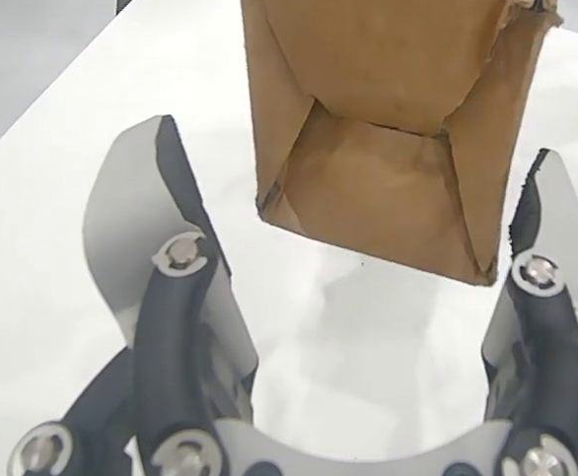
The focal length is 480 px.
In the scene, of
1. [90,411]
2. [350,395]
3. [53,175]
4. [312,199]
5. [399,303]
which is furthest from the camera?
[53,175]

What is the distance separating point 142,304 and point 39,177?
1.268ft

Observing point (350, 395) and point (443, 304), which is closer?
point (350, 395)

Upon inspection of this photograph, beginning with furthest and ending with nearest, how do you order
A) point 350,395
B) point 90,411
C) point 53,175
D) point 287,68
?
point 53,175, point 350,395, point 287,68, point 90,411

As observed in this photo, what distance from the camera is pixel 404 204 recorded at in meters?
0.127

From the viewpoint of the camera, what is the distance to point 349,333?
0.355 meters

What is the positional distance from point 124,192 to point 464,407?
0.303m

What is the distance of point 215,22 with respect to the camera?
21.45 inches

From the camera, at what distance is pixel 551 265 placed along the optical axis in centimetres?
8.4

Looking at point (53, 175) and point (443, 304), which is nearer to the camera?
point (443, 304)

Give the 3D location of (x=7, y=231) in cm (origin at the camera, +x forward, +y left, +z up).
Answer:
(39.3, 21.2, 0.7)

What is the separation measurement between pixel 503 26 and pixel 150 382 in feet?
0.300

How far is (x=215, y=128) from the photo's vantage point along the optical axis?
45.4 cm

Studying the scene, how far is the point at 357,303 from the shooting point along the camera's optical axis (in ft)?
1.203

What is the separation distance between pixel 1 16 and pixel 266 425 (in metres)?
1.707

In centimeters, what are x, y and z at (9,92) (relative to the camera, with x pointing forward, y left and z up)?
(133.4, 75.5, 39.4)

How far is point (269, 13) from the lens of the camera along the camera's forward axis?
0.352ft

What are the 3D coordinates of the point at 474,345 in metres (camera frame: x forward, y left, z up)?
(0.351, -0.138, -0.081)

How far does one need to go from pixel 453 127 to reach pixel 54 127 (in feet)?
1.402

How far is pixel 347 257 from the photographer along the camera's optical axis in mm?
386

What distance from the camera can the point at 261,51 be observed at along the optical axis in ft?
0.377

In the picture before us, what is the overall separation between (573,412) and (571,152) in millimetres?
484

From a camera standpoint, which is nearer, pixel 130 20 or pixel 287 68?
pixel 287 68
